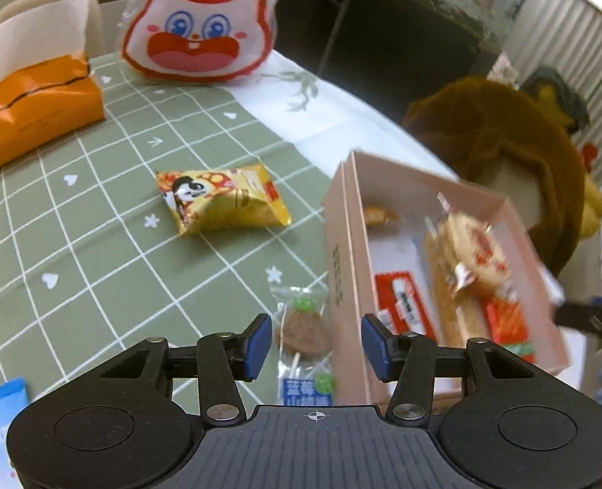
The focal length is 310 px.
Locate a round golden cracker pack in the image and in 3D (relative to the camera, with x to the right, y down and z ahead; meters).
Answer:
(475, 253), at (0.147, 0.007, 0.238)

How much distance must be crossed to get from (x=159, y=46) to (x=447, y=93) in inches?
23.51

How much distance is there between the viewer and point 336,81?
7.076 feet

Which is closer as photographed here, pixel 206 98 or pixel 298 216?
pixel 298 216

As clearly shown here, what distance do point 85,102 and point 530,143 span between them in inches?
30.78

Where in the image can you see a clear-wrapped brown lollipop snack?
(304,333)

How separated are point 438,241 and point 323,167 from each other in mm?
145

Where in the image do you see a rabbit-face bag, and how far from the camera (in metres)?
(201, 25), 0.309 metres

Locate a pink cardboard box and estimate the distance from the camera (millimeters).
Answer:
(344,236), 232 millimeters

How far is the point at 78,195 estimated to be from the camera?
23.3 cm

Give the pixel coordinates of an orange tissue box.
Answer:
(36, 114)

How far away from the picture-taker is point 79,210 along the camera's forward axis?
0.226 m

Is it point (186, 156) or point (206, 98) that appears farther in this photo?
point (206, 98)

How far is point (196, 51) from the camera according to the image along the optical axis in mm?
334

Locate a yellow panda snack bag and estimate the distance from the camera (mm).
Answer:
(224, 200), 230 mm

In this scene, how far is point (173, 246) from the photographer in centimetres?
23.4

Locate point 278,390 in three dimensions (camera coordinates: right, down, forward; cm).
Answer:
(-1.6, 9.7, 19.3)

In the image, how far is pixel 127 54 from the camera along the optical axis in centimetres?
30.8

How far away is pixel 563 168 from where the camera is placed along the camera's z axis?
0.484 meters

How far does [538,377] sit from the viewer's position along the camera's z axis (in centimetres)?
6.0

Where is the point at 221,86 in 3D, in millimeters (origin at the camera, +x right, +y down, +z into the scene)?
(-110, -214, 383)

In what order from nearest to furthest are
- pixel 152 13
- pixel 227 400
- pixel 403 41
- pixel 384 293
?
pixel 227 400
pixel 384 293
pixel 152 13
pixel 403 41

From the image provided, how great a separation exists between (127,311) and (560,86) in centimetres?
211.9
